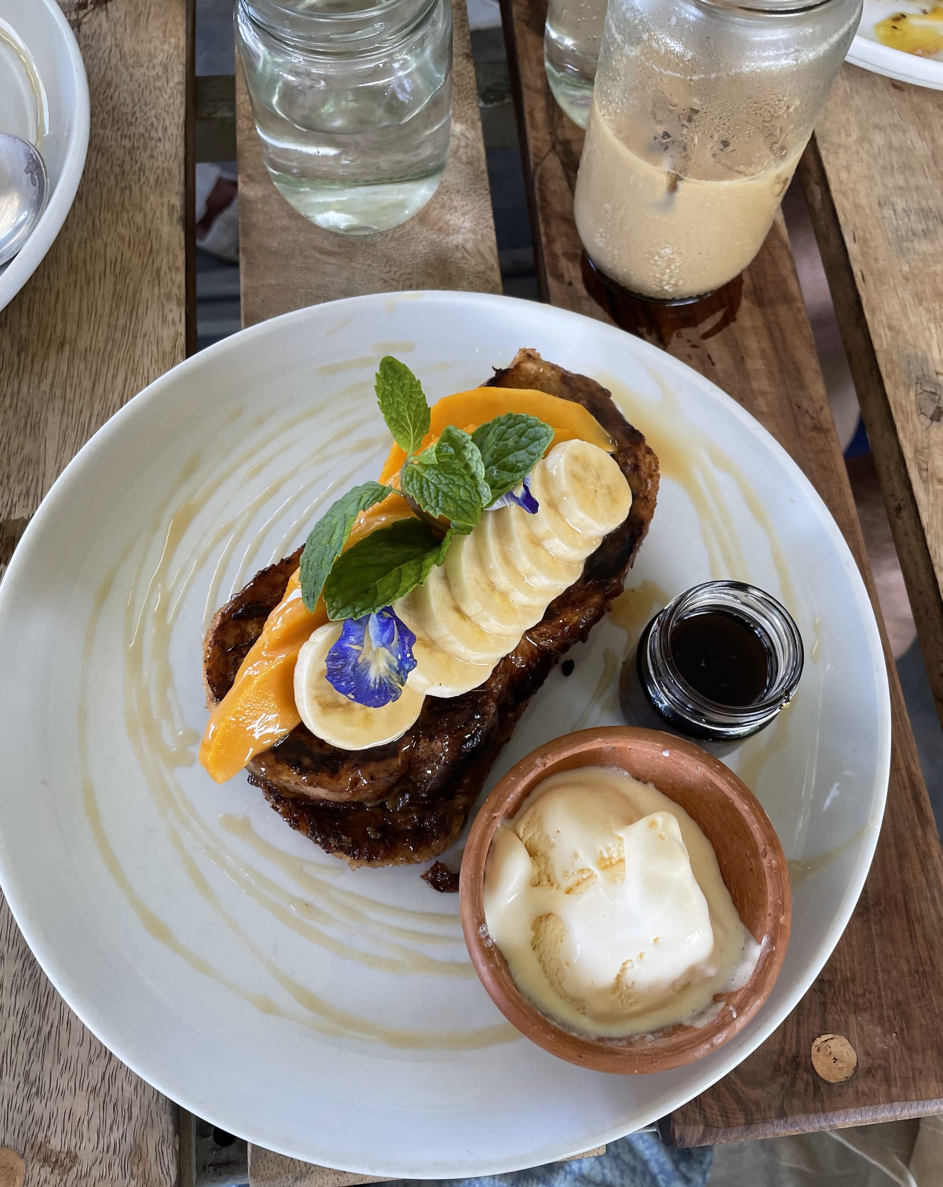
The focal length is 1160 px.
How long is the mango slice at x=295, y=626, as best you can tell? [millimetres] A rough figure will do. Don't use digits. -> one hundred thirty-three millimetres
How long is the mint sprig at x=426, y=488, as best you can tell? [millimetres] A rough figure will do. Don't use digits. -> seventy-one millimetres
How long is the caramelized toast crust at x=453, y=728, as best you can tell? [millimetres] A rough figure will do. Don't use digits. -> one hundred forty-eight millimetres
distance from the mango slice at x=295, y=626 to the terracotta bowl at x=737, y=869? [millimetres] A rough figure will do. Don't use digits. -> one hundred thirty-five millimetres
